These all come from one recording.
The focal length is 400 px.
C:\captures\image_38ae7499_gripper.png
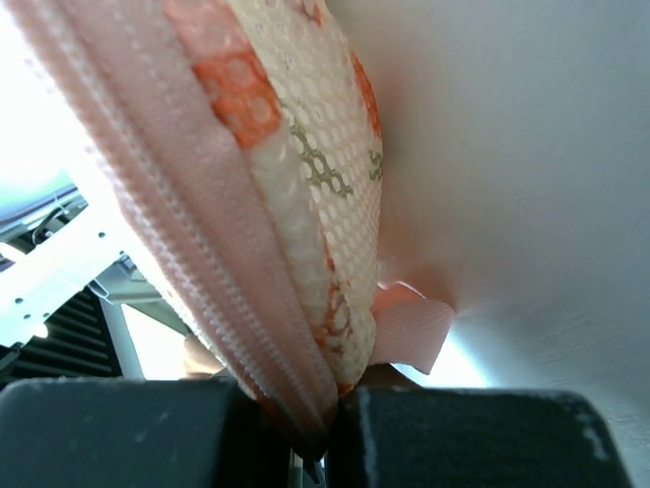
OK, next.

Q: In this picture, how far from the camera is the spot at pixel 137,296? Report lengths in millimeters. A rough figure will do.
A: 924 millimeters
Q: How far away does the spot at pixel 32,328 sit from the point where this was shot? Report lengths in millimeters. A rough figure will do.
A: 425 millimeters
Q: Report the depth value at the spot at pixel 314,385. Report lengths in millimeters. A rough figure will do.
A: 69 millimeters
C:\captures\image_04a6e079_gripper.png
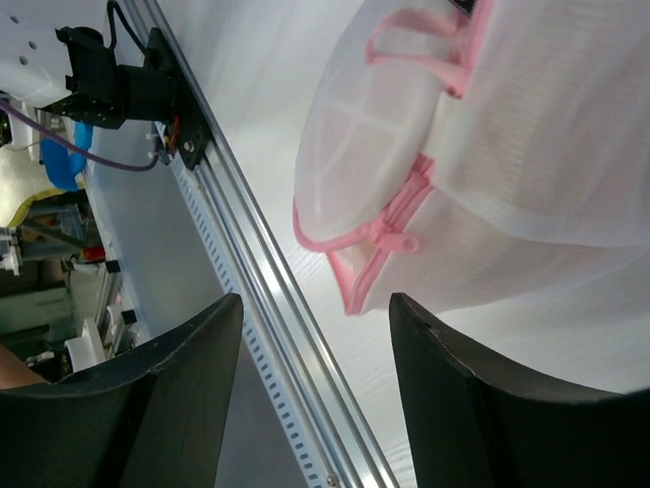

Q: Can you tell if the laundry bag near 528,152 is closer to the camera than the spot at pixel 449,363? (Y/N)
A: N
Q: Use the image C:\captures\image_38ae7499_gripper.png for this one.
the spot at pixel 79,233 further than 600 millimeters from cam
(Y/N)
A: N
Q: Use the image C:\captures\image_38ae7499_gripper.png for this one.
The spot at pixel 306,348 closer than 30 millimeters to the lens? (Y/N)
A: N
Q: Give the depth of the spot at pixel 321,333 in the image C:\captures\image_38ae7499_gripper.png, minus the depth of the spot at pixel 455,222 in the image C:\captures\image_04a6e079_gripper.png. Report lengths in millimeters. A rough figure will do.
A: -84 millimeters
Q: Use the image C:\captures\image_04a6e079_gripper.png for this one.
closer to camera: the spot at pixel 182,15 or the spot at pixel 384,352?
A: The spot at pixel 384,352
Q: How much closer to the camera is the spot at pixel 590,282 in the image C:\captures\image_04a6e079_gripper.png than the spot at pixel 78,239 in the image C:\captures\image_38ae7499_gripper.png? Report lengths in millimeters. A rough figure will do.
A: 236 millimeters
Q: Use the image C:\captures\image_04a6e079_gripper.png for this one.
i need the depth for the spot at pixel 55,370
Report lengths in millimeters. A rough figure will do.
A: 959 millimeters
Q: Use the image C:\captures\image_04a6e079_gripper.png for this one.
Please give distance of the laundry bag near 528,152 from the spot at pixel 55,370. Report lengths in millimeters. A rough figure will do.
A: 1147 millimeters
